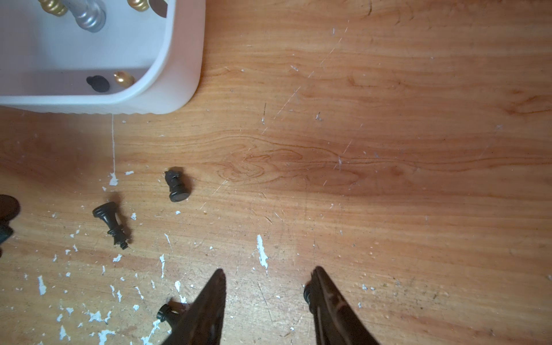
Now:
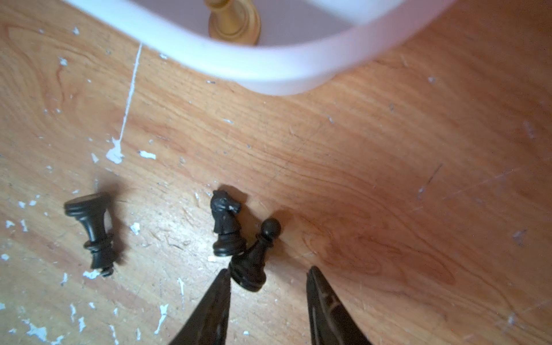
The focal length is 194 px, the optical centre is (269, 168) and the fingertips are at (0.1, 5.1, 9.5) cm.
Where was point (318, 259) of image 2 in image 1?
[230, 182]
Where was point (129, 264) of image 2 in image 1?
[136, 240]
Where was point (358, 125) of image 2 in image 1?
[221, 106]
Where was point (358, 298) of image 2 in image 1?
[259, 192]
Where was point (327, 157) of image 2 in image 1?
[213, 127]
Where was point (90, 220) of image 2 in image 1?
[106, 215]
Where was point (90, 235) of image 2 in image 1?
[108, 223]
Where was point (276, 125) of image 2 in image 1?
[184, 125]
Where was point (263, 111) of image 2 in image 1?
[176, 122]
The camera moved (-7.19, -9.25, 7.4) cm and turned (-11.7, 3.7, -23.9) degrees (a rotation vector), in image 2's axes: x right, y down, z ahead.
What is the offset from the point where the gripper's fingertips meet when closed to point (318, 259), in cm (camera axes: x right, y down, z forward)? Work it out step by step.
Match in image 1: (230, 182)
Lens distortion: small
Corrected for the turn = (230, 182) rotated by (11.7, -3.7, 23.9) degrees = (222, 123)
Shift in y = 123 - 259 = -136 px
Pixels from centre = 123 - 168 = -45 px
Depth = (focal length * move down - pixels from centre * move ahead) / shift = (194 * (-9.25) - (-45) * 7.4) / (-136) = (-1794.5 - (-333)) / (-136) = -1461.5 / (-136) = 10.7 cm
Right of the camera ≈ 2.7 cm
Down from the camera ≈ 4.7 cm
Offset = (right, down, depth) - fingertips = (2.7, 4.7, 10.7) - (0.1, 5.1, 9.5) = (2.6, -0.4, 1.2) cm
Would the fingertips close on that exact spot? maybe
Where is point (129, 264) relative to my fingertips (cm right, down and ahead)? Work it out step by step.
Match in image 1: (136, 240)
Lens distortion: small
Corrected for the turn = (136, 240) rotated by (11.7, -3.7, 23.9) degrees = (110, 138)
Shift in y = 138 - 264 = -126 px
Pixels from centre = 138 - 168 = -30 px
Depth = (focal length * move down - pixels from centre * move ahead) / shift = (194 * (-9.25) - (-30) * 7.4) / (-126) = (-1794.5 - (-222)) / (-126) = -1572.5 / (-126) = 12.5 cm
Right of the camera ≈ -9.0 cm
Down from the camera ≈ 5.8 cm
Offset = (right, down, depth) - fingertips = (-9.0, 5.8, 12.5) - (0.1, 5.1, 9.5) = (-9.1, 0.7, 3.0) cm
Would the fingertips close on that exact spot? no
